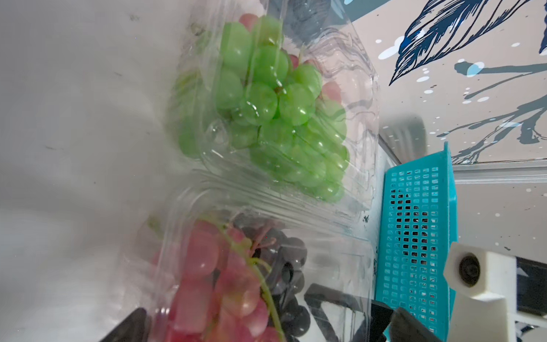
Between the spot at pixel (163, 0) and the spot at pixel (433, 56), the more distant from the lens is the spot at pixel (433, 56).
In this image, the depth of the spot at pixel (435, 5) is roughly 10.4 in.
The distance from the camera to the spot at pixel (497, 147) is 21.5 in.
The scene depth at the spot at pixel (540, 23) is 10.7 in.
From the camera's viewpoint, the farther of the spot at pixel (8, 77) and the spot at pixel (361, 18) is the spot at pixel (361, 18).
The straight-line distance between the spot at pixel (163, 0) and the spot at pixel (435, 5) is 10.5 in.
